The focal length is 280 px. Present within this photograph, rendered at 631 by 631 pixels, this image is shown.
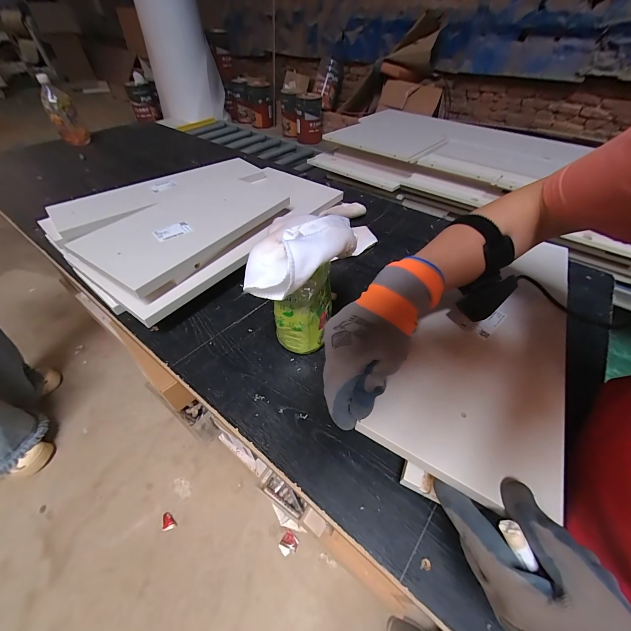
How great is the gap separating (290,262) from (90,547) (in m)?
1.181

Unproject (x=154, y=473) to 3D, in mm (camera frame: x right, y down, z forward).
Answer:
(-574, 566, 1017)

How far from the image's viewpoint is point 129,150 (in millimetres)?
1009

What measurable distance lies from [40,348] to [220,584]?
146.9 cm

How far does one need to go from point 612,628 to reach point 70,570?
1240 millimetres

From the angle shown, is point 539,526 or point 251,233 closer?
point 539,526

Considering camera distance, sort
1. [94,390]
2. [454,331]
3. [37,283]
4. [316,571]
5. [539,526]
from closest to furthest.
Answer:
[539,526] → [454,331] → [316,571] → [94,390] → [37,283]

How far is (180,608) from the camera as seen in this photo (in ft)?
2.574

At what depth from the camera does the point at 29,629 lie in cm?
75.3

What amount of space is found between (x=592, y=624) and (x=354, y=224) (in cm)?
67.4

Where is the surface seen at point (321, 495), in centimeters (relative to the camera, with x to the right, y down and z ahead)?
(0.7, 19.2, 30.4)

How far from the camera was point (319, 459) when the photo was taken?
1.072ft

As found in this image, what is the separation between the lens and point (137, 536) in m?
0.890

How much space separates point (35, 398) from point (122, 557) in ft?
2.376

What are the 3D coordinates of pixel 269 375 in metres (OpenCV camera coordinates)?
(-0.065, 0.084, 0.403)

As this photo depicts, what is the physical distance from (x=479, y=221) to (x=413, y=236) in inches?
15.65

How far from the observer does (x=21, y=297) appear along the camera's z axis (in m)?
1.589

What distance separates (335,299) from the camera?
0.509 m

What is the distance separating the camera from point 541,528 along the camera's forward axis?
197 millimetres

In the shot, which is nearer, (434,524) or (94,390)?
(434,524)

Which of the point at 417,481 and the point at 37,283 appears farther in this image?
the point at 37,283

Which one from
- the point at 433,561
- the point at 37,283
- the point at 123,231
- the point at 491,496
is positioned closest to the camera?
the point at 491,496

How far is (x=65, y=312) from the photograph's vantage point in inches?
62.38
